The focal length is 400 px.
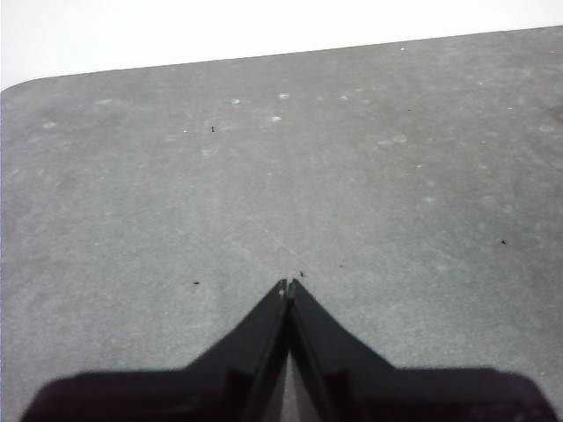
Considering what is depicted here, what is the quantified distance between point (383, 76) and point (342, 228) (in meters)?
0.351

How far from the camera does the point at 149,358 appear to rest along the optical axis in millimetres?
228

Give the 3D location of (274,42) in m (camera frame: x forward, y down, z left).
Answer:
(0.692, -0.292, 0.023)

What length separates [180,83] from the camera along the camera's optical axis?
60.4cm

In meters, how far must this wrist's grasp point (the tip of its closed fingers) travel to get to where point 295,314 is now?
0.029

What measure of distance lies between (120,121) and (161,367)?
0.370 meters

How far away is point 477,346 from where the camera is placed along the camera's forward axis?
22.1 centimetres

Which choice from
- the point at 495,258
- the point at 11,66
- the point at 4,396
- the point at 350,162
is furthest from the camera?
the point at 11,66

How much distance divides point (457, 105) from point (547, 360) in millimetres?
343

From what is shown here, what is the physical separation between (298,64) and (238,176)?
337 mm

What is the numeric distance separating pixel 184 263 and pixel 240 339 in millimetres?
210

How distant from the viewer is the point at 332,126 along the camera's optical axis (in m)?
0.456

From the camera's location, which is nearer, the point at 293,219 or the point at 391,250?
the point at 391,250

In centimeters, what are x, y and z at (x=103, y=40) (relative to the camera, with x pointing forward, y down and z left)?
(65.1, -27.9, 29.9)

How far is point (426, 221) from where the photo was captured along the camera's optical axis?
1.018 feet

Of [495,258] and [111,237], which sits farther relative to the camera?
[111,237]

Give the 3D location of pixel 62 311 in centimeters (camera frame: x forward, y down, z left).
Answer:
(26.0, 6.5, 14.6)

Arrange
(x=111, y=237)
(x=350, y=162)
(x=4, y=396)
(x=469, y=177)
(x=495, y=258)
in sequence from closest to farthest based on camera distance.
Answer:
(x=4, y=396), (x=495, y=258), (x=111, y=237), (x=469, y=177), (x=350, y=162)

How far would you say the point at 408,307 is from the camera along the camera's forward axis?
9.64 inches

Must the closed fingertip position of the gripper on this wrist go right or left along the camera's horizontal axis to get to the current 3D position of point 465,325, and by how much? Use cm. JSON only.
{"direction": "right", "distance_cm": 10.3}

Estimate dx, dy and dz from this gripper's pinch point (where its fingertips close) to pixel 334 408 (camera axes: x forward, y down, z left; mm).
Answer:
(-66, 6, -8)

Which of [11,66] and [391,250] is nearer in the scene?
[391,250]

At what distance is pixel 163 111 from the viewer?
0.523 m

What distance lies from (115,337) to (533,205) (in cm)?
31.8

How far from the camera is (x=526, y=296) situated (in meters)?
0.246

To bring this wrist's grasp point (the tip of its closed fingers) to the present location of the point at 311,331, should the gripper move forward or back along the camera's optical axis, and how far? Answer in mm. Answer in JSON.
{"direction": "back", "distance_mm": 39}

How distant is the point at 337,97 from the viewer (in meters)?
0.526
